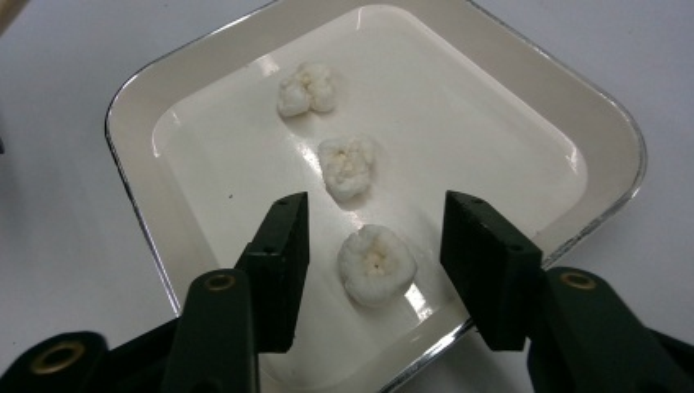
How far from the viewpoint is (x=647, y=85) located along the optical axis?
14.1 cm

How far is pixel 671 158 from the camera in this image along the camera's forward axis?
0.12 m

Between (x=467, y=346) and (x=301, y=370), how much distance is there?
0.05 meters

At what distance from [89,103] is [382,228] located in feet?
0.50

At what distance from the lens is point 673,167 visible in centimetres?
12.4

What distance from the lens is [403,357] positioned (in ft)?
0.30

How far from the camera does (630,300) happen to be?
105 mm

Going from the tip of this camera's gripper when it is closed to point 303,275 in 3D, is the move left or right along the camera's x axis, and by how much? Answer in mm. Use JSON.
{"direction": "left", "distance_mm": 20}

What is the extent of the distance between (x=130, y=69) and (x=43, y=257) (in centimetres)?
9.7

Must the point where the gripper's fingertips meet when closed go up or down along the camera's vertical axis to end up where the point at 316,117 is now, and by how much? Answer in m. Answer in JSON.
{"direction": "up", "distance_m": 0.039}

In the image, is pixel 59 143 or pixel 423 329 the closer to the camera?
pixel 423 329

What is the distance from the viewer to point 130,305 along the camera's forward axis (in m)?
0.12

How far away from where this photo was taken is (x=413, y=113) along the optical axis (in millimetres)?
142

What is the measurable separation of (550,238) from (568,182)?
2.9 cm

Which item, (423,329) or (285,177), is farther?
(285,177)

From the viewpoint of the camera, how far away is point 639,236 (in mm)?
114

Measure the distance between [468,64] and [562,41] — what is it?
4.5 cm

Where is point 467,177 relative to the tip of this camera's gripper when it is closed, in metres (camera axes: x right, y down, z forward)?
(0.034, -0.013, 0.014)

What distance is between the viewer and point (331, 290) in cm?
11.2

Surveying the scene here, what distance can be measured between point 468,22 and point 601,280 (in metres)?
0.12

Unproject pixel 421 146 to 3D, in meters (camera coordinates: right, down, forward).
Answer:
(0.028, -0.019, 0.134)

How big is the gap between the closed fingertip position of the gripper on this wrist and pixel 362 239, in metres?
0.008

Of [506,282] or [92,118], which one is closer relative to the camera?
[506,282]

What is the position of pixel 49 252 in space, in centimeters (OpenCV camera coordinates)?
(-11.0, 2.1, 13.1)

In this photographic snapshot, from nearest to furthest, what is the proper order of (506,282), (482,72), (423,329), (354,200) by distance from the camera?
(506,282) → (423,329) → (354,200) → (482,72)

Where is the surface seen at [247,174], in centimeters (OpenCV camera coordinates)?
(-3.8, -0.8, 13.6)

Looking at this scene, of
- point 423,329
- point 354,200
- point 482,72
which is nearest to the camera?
point 423,329
